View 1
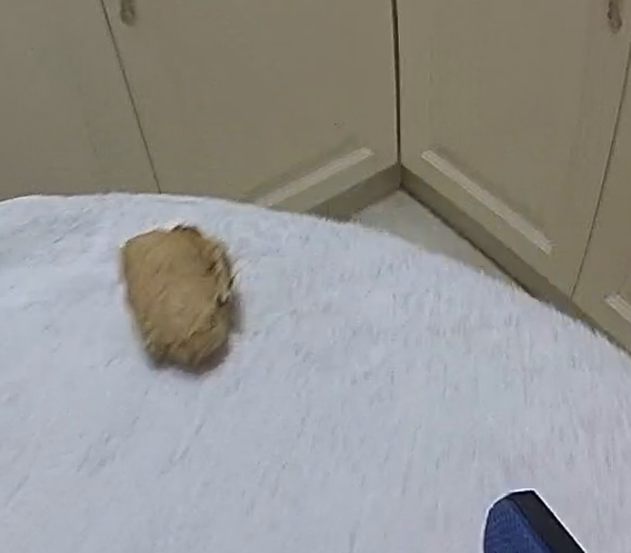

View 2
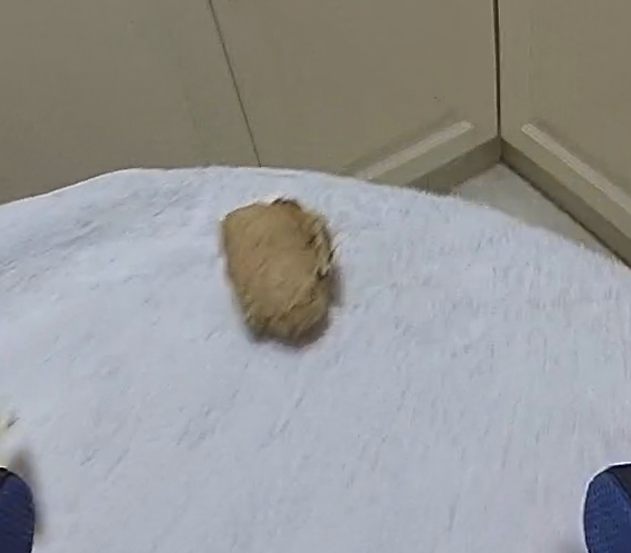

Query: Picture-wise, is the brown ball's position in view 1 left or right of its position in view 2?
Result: left
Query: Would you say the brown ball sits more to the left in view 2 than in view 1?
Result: no
